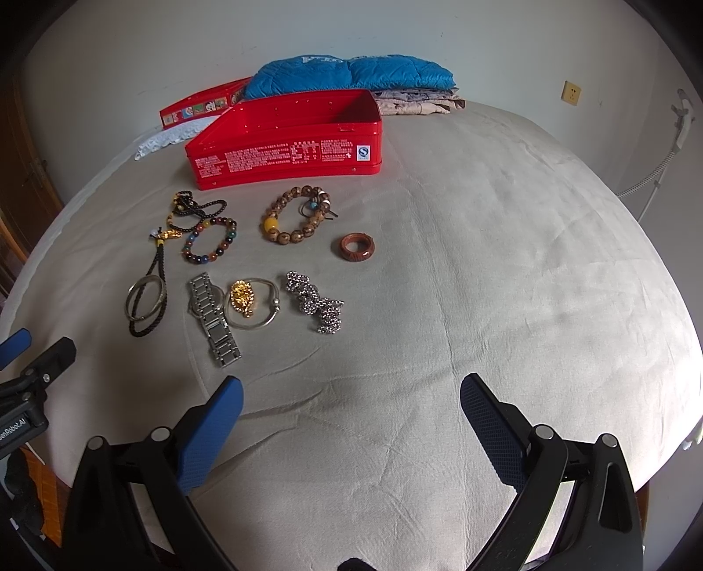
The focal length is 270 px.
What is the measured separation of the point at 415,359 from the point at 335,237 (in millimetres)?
127

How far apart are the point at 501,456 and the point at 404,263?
169 millimetres

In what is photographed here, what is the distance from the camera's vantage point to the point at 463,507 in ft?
0.361

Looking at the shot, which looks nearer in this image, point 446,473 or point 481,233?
point 446,473

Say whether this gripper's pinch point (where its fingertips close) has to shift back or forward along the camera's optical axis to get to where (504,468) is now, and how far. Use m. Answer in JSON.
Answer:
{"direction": "back", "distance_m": 0.066}

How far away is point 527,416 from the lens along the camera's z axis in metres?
0.139

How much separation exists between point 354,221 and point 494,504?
0.253 m

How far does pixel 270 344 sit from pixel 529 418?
0.184 m

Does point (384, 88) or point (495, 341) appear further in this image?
point (384, 88)

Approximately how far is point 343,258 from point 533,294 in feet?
0.553

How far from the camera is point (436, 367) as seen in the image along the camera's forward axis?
16.4cm

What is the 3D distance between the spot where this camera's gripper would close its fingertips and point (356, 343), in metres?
0.047

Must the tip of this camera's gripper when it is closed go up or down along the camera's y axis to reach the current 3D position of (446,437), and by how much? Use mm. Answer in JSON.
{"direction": "down", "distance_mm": 45}

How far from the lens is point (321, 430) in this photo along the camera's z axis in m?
0.143

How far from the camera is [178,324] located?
184mm

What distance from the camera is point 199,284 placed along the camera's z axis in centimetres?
19.7

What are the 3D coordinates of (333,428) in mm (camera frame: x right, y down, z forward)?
(-10, 74, 143)

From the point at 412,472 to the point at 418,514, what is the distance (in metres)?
0.027

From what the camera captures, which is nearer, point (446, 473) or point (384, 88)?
point (446, 473)

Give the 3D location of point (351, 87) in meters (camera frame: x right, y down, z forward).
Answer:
(0.001, -0.445, 0.441)

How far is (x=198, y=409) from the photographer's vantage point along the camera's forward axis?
0.249 feet

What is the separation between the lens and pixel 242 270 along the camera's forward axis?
8.45 inches

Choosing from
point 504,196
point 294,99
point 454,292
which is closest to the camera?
point 454,292

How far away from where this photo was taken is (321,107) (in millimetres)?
409

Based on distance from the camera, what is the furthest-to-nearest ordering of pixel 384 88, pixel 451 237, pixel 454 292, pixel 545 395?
pixel 384 88 → pixel 451 237 → pixel 454 292 → pixel 545 395

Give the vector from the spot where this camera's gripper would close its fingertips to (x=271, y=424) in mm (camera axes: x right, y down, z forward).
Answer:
(-49, 38, 15)

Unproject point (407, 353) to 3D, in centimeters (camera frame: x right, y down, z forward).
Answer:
(3.6, 3.5, 17.0)
